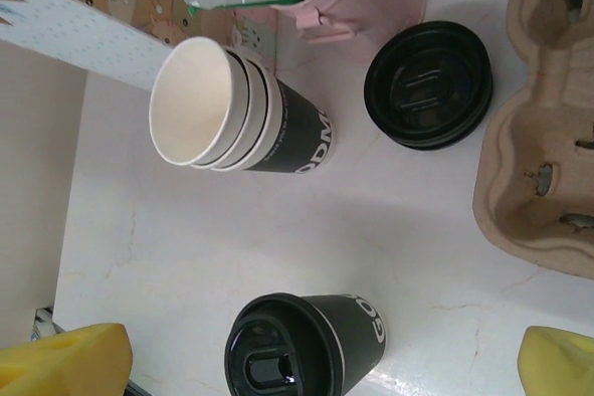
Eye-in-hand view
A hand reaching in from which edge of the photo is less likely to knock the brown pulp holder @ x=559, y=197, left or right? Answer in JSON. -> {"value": "left"}
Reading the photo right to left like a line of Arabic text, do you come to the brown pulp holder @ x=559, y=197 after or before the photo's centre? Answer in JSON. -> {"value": "before"}
